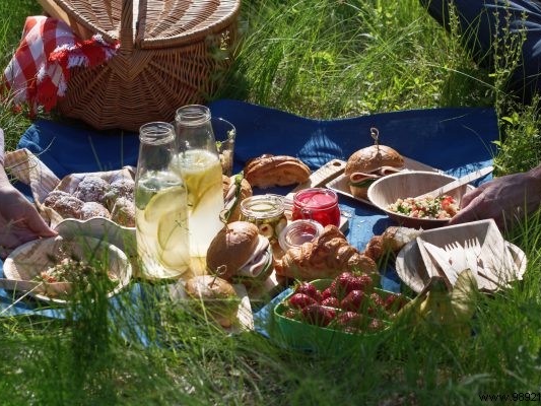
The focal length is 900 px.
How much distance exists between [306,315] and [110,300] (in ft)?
1.68

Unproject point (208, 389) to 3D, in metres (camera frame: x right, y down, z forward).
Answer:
(-0.15, 0.44, 2.12)

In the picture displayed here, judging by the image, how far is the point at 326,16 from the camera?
4399 millimetres

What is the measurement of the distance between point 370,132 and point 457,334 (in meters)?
1.44

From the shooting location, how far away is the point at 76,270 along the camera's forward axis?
2.23 m

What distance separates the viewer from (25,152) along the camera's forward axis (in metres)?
3.17

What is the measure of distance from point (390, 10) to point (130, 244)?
229cm

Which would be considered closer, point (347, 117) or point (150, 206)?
point (150, 206)

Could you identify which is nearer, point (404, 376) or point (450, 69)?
point (404, 376)

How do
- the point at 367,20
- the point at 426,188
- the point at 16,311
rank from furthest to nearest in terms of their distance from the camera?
1. the point at 367,20
2. the point at 426,188
3. the point at 16,311

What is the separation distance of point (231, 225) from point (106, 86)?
1.35 m

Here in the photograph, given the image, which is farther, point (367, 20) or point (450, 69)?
point (367, 20)

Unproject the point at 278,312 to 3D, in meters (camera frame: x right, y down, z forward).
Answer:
(0.02, 0.29, 2.37)

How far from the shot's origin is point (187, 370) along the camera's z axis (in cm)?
220

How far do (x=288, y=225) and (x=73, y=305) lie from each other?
0.84 meters

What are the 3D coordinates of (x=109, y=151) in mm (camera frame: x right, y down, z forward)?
(-646, -205, 3602)

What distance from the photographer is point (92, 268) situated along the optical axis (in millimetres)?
2315

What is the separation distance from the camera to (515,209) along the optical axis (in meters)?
2.84

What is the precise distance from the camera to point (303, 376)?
84.9 inches

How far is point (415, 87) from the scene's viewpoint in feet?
13.2

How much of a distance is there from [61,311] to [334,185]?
1210mm

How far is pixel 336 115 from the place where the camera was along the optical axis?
3.98 meters

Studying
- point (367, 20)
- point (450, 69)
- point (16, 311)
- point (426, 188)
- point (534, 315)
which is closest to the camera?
point (534, 315)
